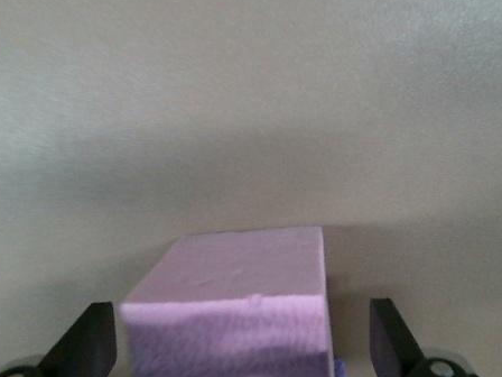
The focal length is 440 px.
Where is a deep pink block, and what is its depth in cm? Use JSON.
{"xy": [226, 320], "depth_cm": 12.3}
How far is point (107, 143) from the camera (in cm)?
18.5
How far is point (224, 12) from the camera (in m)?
0.174
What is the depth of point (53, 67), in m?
0.183
